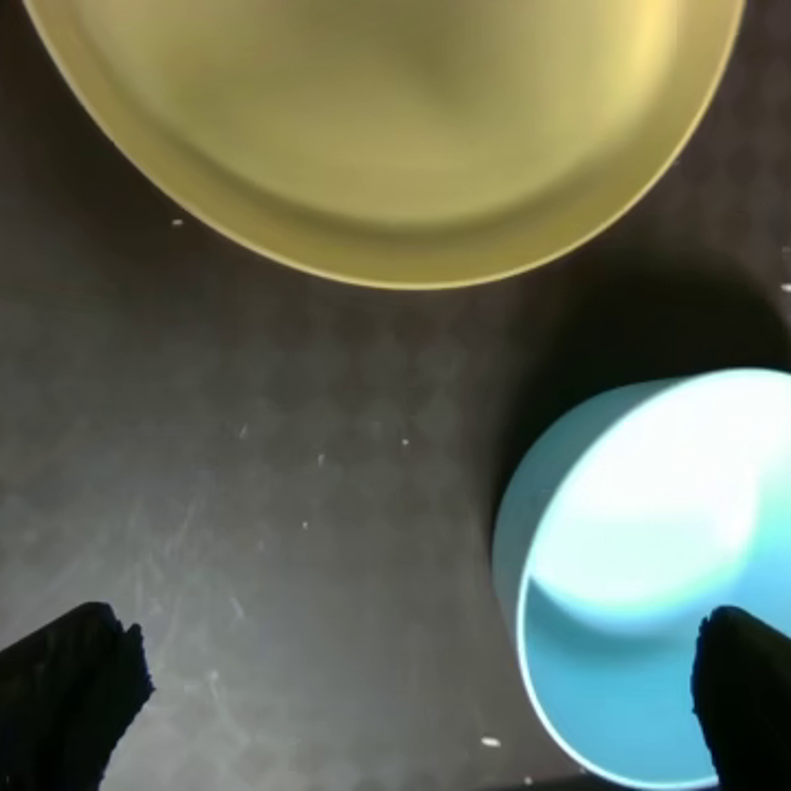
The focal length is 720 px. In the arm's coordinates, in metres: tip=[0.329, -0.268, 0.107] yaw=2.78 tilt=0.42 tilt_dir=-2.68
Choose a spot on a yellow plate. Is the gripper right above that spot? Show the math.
Yellow plate: pixel (407, 141)
Spot straight below the gripper: (281, 457)
Offset right in the picture ~ 0.035 m
Offset up in the picture ~ 0.087 m
Picture right, in the arm's axes = (cos(yaw), sin(yaw)) = (cos(2.78), sin(2.78)) = (-0.935, 0.354)
Picture up, in the arm's axes = (-sin(yaw), cos(yaw)) = (-0.354, -0.935)
Move = offset right * picture right + offset up * picture up = 0.035 * (-0.935, 0.354) + 0.087 * (-0.354, -0.935) = (-0.064, -0.069) m
New position = tip + move = (0.329, -0.268) + (-0.064, -0.069) = (0.265, -0.337) m
Length of the move = sqrt((-0.064)**2 + (-0.069)**2) = 0.094 m
Lined up (within 0.02 m)? 0.094 >= 0.02, so no
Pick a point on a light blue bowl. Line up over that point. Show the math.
Light blue bowl: pixel (699, 497)
Spot straight below the gripper: (281, 457)
Offset right in the picture ~ 0.137 m
Offset up in the picture ~ -0.021 m
Picture right, in the arm's axes = (cos(yaw), sin(yaw)) = (cos(2.78), sin(2.78)) = (-0.935, 0.354)
Picture up, in the arm's axes = (-sin(yaw), cos(yaw)) = (-0.354, -0.935)
Move = offset right * picture right + offset up * picture up = 0.137 * (-0.935, 0.354) + (-0.021) * (-0.354, -0.935) = (-0.121, 0.068) m
New position = tip + move = (0.329, -0.268) + (-0.121, 0.068) = (0.208, -0.200) m
Length of the move = sqrt((-0.121)**2 + 0.068**2) = 0.139 m
Lined up to begin with (within 0.02 m)? 0.139 >= 0.02, so no
